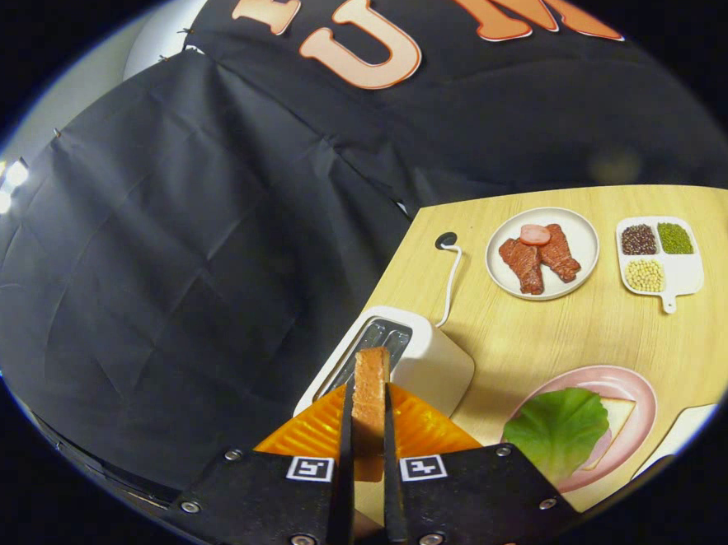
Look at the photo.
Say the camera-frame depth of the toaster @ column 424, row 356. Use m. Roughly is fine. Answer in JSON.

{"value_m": 0.26}

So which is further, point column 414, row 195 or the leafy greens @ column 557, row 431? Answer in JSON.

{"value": "point column 414, row 195"}

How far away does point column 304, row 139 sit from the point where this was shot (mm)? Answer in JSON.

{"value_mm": 862}

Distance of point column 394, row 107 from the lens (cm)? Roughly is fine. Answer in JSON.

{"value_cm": 65}

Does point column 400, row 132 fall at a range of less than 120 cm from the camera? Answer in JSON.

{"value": true}

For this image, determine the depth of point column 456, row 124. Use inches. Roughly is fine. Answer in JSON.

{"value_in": 23}

